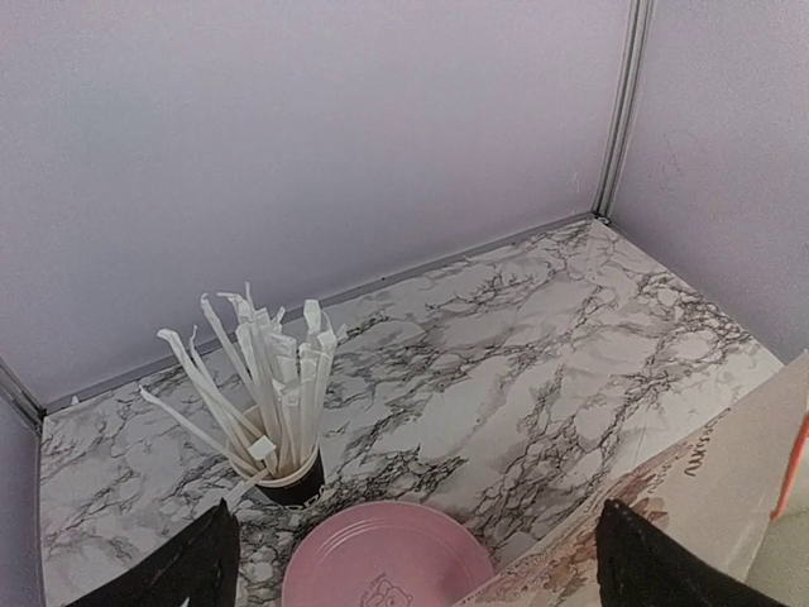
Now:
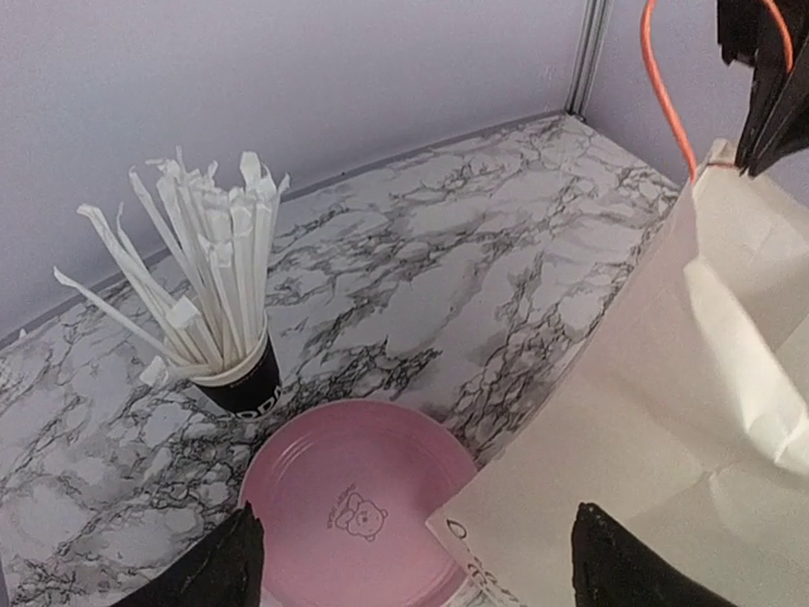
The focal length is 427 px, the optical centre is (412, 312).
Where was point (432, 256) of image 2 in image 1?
[463, 368]
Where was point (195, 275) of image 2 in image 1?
[259, 395]
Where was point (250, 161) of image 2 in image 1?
[312, 308]
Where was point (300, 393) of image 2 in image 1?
[340, 490]
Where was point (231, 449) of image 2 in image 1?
[277, 535]
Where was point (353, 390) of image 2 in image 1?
[388, 490]
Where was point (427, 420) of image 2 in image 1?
[451, 522]
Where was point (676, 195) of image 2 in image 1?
[693, 301]
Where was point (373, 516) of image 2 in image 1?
[400, 600]
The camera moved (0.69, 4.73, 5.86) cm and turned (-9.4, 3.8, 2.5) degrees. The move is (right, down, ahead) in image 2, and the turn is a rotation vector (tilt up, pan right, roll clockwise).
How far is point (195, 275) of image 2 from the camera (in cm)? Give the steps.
In image 1: (259, 395)
Lens distortion: too large to triangulate
Depth ≈ 28.3 cm
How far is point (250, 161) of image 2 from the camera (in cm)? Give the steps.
In image 1: (312, 308)
Lens distortion: too large to triangulate
Depth ≈ 25.5 cm
